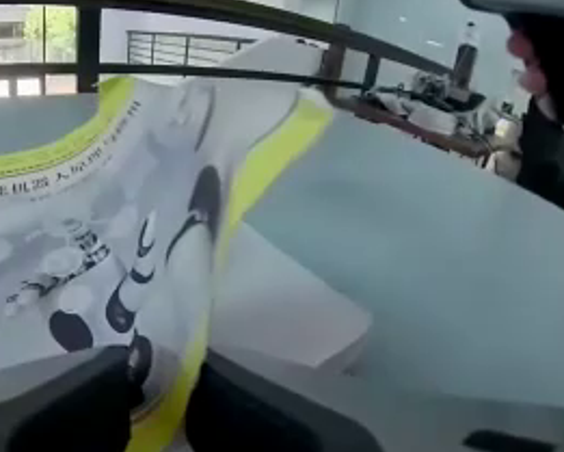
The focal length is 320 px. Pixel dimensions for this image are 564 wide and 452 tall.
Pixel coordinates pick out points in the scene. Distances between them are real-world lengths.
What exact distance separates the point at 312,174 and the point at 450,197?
18.8 cm

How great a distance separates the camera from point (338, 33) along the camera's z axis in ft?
4.130

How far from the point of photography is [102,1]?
23.75 inches

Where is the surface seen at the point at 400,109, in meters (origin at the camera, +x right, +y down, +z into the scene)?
(0.470, -0.428, 1.253)

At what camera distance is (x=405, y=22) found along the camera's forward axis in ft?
14.704

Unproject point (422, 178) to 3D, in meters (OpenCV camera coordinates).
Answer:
(0.197, -0.062, 0.469)

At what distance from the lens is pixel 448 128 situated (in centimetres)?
112.8

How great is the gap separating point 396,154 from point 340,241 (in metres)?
0.353

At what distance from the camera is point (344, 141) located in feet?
1.817

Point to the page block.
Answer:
(301, 312)

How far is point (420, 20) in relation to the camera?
4350 mm

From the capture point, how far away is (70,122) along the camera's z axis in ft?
1.207

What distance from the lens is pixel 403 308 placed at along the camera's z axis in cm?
21.1

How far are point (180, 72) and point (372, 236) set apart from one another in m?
0.864
